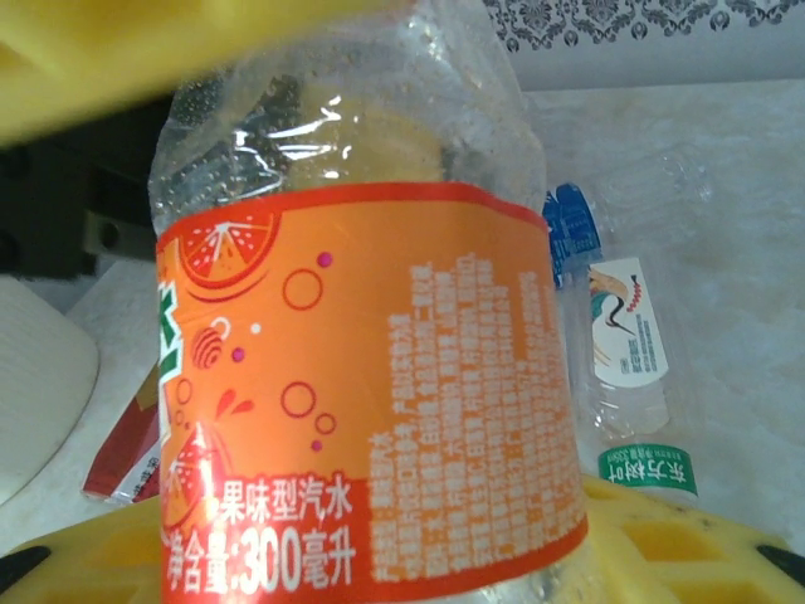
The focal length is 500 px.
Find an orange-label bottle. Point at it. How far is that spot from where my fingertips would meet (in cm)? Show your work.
Where the fingertips would meet: at (406, 494), depth ≈ 9.3 cm
Orange-label bottle: at (367, 427), depth ≈ 4.7 cm
Ahead = object depth − fingertip depth = 4.7 − 9.3 = -4.6 cm
Right of the fingertips ≈ -0.4 cm
Down from the fingertips ≈ -2.4 cm
Total distance = √(ahead² + right² + down²) = √((-4.6)² + (-0.4)² + (-2.4)²) = 5.2 cm
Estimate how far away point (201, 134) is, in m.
0.062
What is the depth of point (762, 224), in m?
0.313
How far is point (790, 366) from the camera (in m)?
0.258
